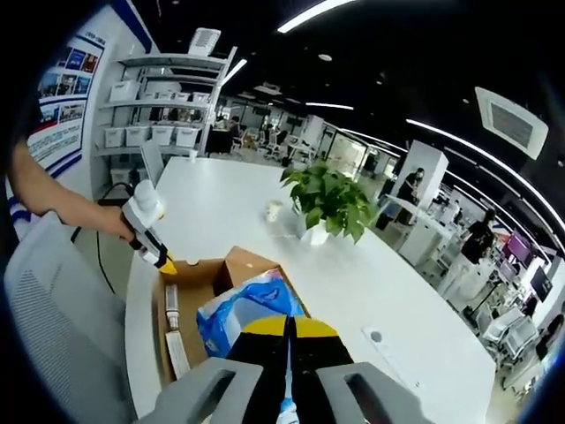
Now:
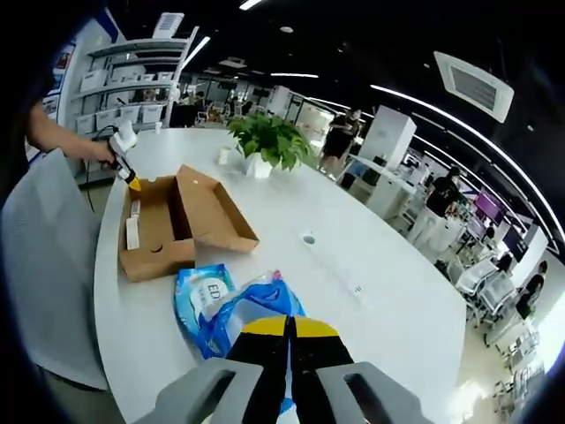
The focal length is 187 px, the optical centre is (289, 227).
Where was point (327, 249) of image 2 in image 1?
[392, 343]
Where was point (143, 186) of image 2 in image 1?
[180, 270]
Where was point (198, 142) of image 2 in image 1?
[238, 183]
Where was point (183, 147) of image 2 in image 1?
[222, 190]
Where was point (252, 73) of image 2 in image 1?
[287, 101]
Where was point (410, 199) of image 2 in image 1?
[445, 244]
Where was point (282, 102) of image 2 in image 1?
[315, 132]
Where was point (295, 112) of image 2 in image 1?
[328, 143]
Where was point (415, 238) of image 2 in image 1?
[448, 285]
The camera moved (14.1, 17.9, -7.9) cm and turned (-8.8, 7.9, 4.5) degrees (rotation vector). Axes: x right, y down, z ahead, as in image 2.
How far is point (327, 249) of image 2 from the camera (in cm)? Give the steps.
Same point in image 1: (392, 343)
Lens distortion: too large to triangulate
Depth by eye ≈ 56.7 cm
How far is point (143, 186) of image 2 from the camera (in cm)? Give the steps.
Same point in image 1: (180, 270)
Lens distortion: too large to triangulate
Depth by eye ≈ 40.7 cm
